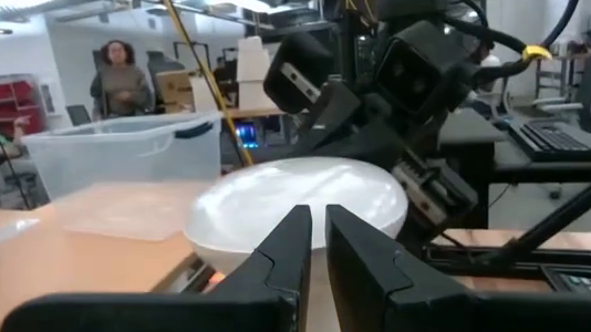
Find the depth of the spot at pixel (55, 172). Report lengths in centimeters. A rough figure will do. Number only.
92

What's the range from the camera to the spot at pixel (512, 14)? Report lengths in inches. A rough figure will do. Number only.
208

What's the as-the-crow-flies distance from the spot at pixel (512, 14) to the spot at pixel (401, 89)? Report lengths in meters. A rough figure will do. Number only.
6.33

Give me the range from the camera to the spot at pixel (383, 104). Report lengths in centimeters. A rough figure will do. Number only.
26

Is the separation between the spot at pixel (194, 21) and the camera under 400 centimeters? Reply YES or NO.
NO.

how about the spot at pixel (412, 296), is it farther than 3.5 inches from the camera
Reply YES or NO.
NO.

